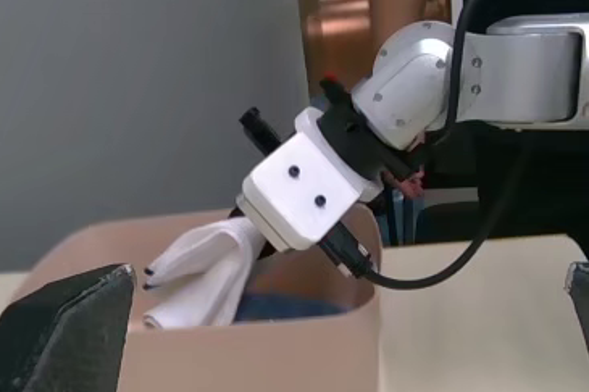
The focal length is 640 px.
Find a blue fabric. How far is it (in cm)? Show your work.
Position in the image: (257, 307)
Edge pixels: (238, 309), (327, 303)
Apparent size = sqrt((327 - 238)**2 + (309 - 303)**2) = 89 px
True size ~ 6.3 cm
Depth = focal length * true size / apparent size = 640 * 6.3 / 89 = 45.3 cm
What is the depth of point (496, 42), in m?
0.313
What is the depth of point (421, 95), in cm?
33.2
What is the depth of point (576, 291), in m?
0.097
